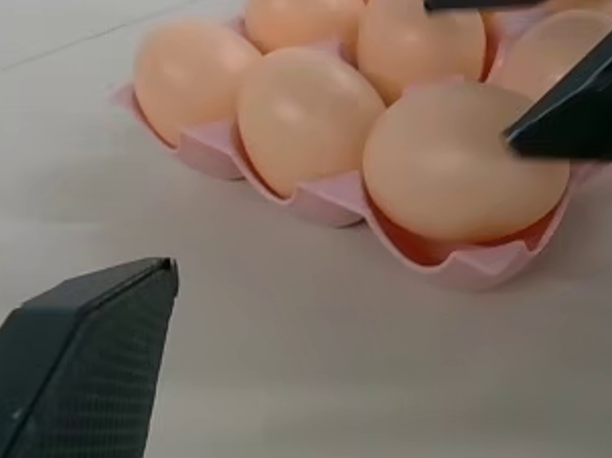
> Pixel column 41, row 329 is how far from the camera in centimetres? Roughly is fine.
7 cm
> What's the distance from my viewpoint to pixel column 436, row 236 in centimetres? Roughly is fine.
18 cm
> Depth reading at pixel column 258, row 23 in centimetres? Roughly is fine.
23 cm
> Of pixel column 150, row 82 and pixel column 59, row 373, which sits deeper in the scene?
pixel column 150, row 82
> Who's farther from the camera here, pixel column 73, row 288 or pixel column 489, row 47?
pixel column 489, row 47
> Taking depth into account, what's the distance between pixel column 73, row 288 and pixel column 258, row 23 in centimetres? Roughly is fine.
16 cm
